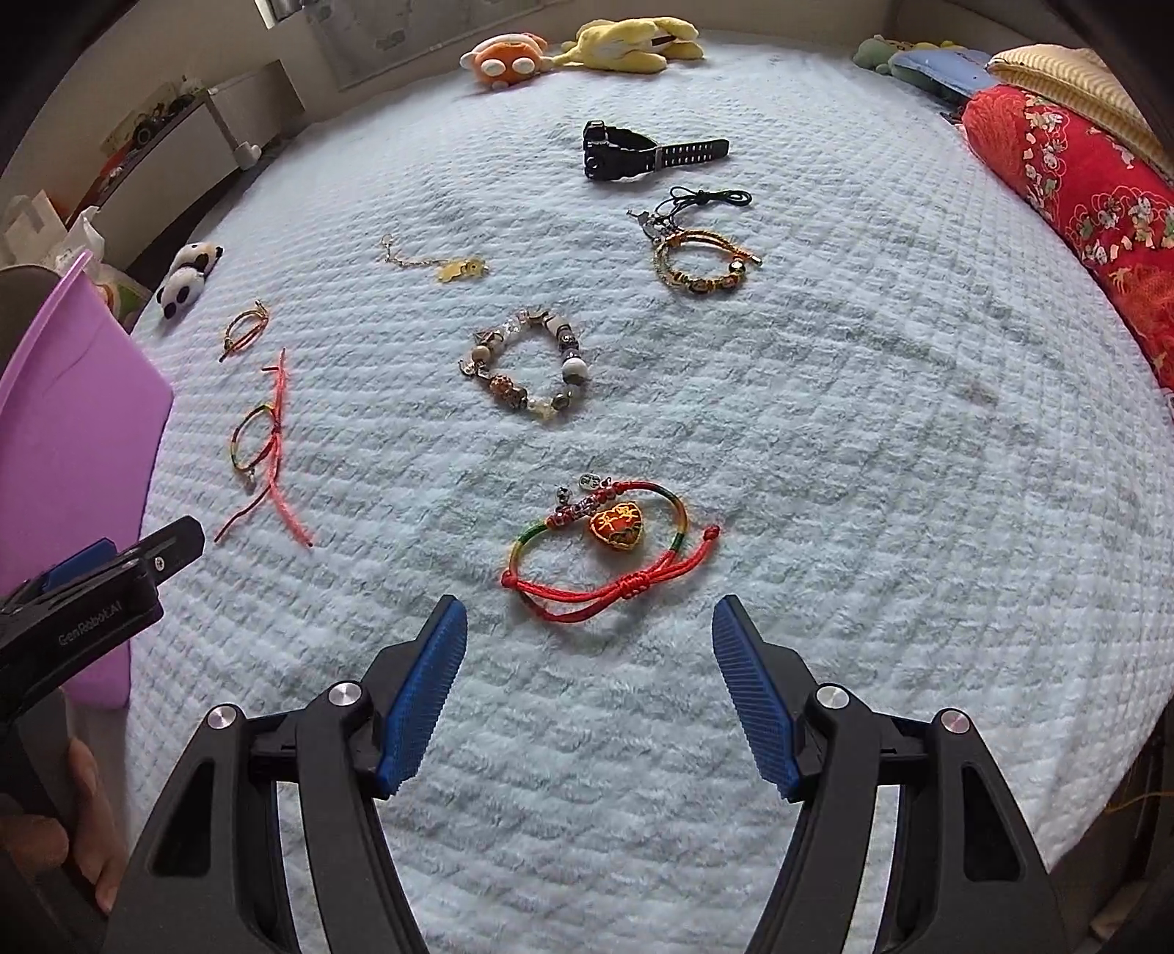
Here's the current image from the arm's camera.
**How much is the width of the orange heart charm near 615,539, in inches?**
roughly 0.7 inches

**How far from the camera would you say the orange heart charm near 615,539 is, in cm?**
roughly 16.8 centimetres

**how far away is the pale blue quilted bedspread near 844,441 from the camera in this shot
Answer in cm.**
roughly 17.9 centimetres

